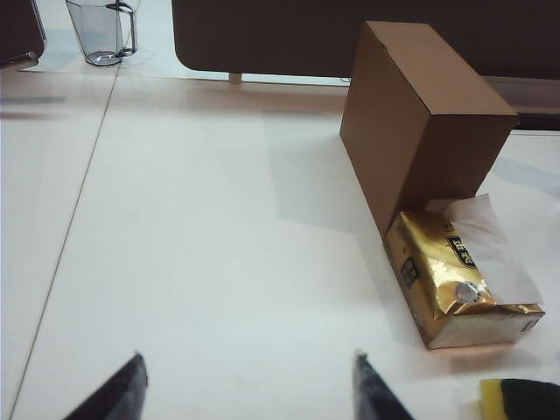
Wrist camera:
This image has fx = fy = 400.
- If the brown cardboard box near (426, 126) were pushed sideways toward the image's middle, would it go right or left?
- left
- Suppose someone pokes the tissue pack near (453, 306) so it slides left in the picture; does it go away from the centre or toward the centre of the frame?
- toward the centre
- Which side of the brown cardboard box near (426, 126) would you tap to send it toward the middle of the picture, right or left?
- right
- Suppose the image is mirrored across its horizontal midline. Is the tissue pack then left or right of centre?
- right
